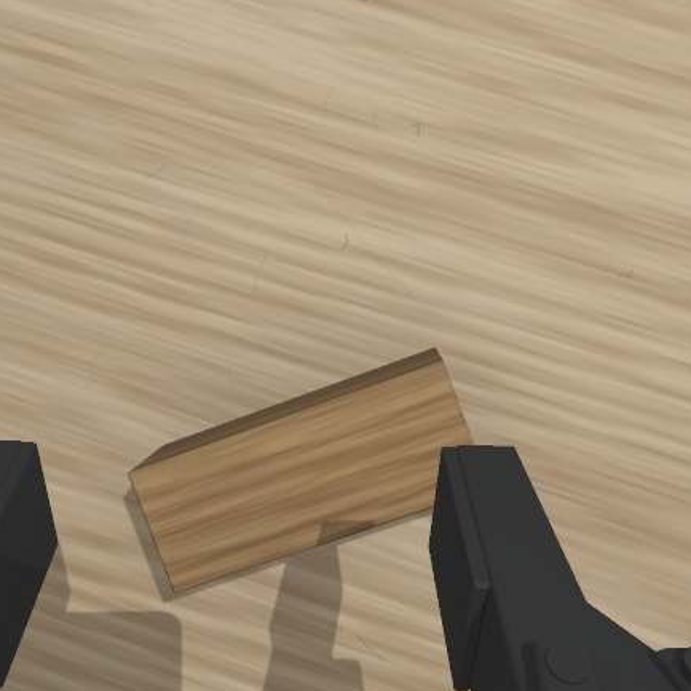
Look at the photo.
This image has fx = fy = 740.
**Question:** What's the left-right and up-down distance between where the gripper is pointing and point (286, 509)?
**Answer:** 0.5 centimetres right, 5.0 centimetres down.

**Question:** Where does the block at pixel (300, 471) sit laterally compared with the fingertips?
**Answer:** 0.9 centimetres right.

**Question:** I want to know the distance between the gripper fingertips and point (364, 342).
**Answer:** 10.1 centimetres.

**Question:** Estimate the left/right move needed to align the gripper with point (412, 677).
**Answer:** 4.1 centimetres right.

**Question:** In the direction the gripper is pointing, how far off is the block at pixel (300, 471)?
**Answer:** 5.1 centimetres.

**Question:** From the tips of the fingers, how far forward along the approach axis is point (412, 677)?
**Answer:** 4.7 centimetres.

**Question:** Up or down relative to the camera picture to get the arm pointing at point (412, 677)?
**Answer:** Down.

